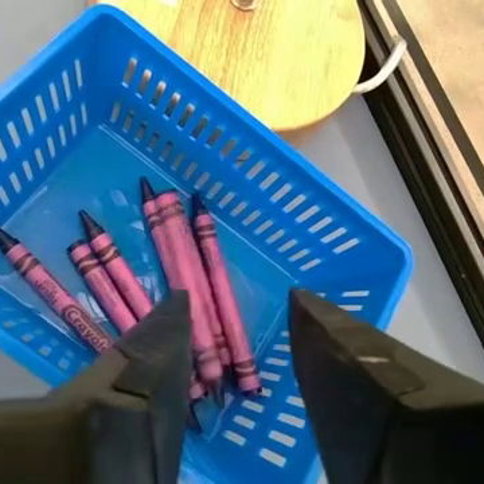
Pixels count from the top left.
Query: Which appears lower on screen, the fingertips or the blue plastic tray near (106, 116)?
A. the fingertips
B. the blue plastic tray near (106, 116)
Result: A
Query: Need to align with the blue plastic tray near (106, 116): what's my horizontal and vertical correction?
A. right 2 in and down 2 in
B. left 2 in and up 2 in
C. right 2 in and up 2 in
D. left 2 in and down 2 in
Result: B
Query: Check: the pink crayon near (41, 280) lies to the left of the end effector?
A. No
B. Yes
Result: B
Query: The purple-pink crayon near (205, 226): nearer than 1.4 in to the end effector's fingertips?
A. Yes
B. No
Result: B
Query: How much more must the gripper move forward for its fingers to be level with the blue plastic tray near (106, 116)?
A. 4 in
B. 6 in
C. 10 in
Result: A
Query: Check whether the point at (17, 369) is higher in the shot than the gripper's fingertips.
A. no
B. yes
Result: A
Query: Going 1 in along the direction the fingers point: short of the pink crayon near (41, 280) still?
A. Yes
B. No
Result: A
